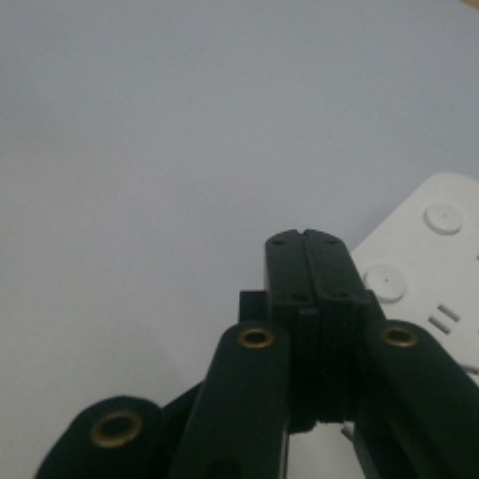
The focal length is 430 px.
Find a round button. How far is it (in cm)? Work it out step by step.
Pixel: (384, 276)
Edge pixels: (374, 267), (399, 298)
Apparent size = √((399 - 374)² + (298 - 267)²) = 40 px
Real size ≈ 1.3 cm
Distance from the camera = focal length · real size / apparent size = 430 · 1.3 / 40 = 14.0 cm
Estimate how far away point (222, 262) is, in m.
0.19
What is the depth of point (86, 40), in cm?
28.9
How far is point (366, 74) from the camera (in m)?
0.28
